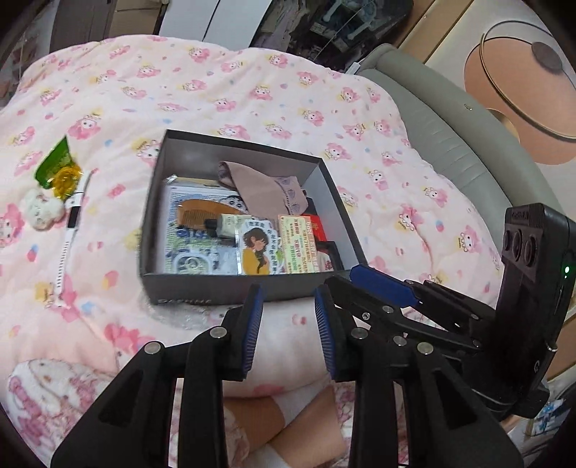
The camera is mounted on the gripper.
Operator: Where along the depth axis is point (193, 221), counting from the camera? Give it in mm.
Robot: Approx. 292mm
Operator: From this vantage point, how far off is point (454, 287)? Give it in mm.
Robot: Approx. 394mm
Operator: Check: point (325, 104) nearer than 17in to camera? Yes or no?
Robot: No
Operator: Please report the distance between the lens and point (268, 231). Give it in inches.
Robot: Approx. 12.6in
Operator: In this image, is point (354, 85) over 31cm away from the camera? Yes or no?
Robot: Yes
